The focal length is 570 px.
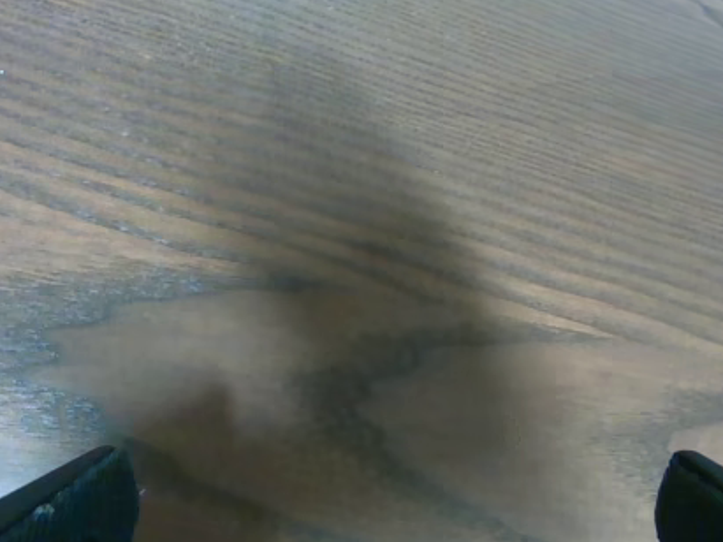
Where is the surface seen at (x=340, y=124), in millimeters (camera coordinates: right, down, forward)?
(-7, -52, 202)

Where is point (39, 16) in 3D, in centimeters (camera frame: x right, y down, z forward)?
(-10.3, -8.1, 18.7)

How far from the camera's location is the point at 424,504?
164 millimetres

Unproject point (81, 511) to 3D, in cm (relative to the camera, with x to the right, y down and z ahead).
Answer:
(-4.0, 3.5, 8.4)

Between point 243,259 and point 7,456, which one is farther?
point 243,259

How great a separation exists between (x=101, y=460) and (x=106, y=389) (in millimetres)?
69

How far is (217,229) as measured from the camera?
177 mm

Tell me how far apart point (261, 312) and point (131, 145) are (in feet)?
0.217

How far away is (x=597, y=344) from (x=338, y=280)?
95mm

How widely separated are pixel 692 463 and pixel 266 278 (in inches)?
4.88

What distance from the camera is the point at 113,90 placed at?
0.606 ft

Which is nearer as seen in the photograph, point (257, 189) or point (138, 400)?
point (138, 400)

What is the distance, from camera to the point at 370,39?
219mm

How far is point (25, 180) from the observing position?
0.168 meters

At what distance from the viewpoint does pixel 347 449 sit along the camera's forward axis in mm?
164

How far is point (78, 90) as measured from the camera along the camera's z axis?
18.2cm

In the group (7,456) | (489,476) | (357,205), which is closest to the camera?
(7,456)

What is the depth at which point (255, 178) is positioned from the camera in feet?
0.612

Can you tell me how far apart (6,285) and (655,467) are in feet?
0.676

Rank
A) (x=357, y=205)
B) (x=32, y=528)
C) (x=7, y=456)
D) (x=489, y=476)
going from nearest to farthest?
(x=32, y=528) → (x=7, y=456) → (x=489, y=476) → (x=357, y=205)

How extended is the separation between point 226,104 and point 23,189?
6.6 cm

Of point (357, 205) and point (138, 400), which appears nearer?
point (138, 400)

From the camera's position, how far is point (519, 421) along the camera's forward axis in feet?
0.590
